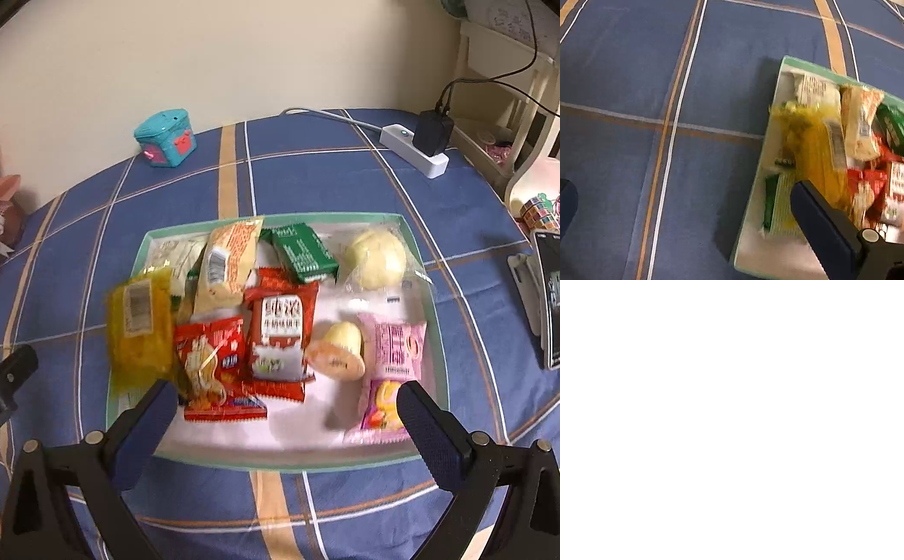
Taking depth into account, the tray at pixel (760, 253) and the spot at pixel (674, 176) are 11cm apart.
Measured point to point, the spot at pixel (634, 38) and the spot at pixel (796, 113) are 23cm apart.
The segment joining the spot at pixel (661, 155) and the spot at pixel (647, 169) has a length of 2cm.
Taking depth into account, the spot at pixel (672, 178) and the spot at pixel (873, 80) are 31cm apart.
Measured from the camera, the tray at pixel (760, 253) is 22cm away.
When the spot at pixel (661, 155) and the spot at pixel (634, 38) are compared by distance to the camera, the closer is the spot at pixel (661, 155).
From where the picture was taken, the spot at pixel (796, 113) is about 22cm away.
